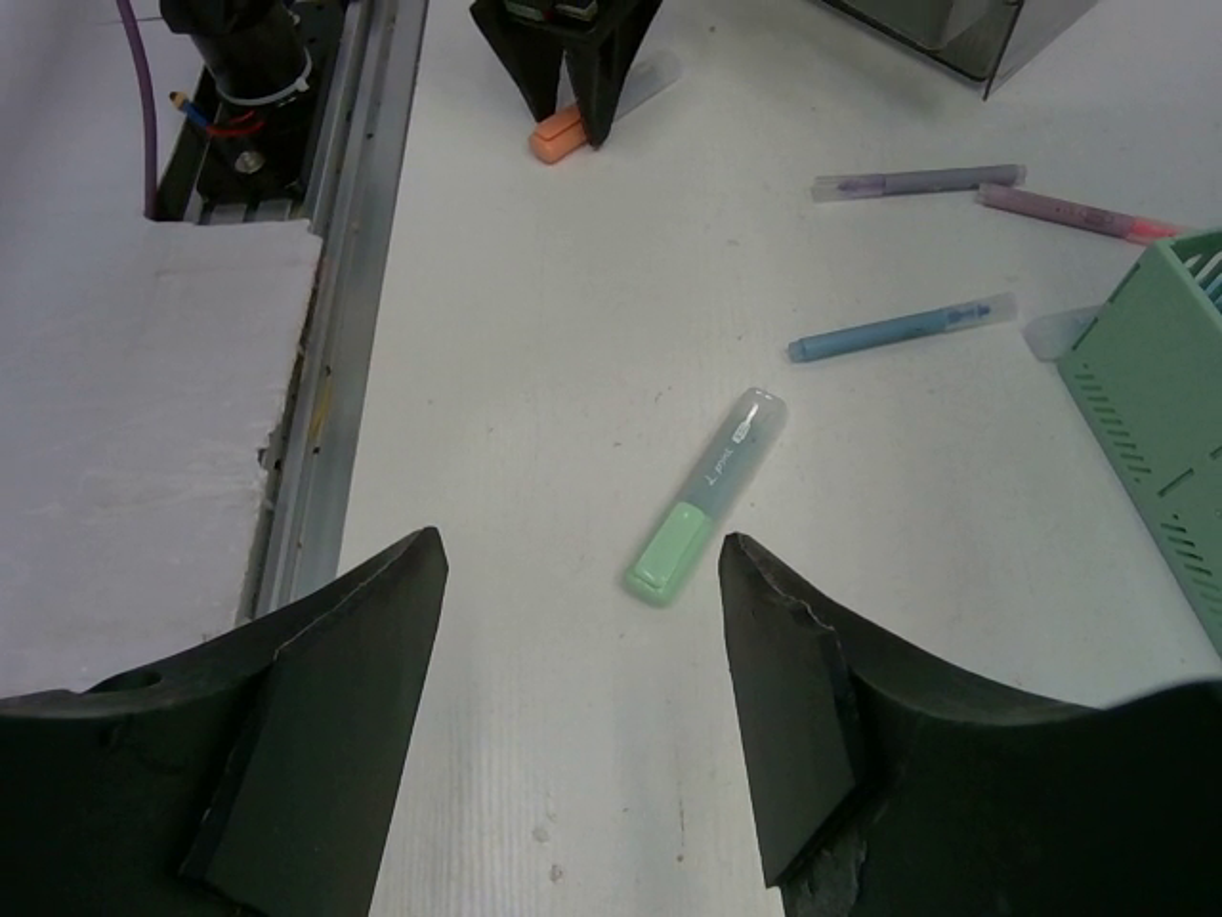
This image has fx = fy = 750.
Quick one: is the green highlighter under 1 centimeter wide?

No

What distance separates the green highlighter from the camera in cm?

34.7 centimeters, roughly.

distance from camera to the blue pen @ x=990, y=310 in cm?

Somewhere near 38.5 centimeters.

